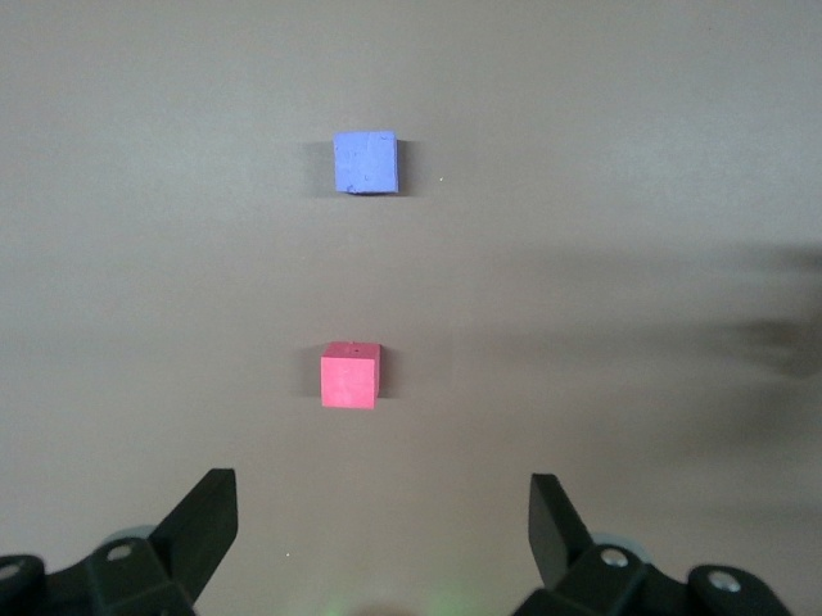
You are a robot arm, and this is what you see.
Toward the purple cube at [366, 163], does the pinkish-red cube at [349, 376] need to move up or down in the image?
Up
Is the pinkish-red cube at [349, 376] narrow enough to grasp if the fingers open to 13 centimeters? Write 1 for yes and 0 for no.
1
